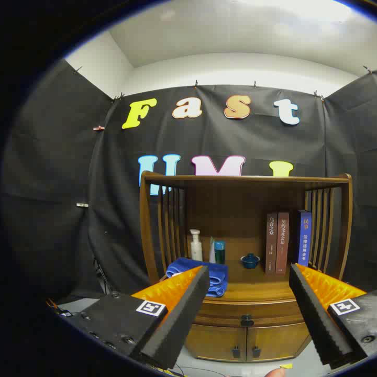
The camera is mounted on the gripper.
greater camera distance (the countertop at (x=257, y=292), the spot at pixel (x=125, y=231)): spot at pixel (x=125, y=231)
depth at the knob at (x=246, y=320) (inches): 12.9
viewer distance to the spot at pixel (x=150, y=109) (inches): 49.6
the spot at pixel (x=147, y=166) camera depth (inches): 46.1
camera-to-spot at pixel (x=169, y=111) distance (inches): 47.8
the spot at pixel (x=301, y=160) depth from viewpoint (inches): 36.9
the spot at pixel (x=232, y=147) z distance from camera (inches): 41.5
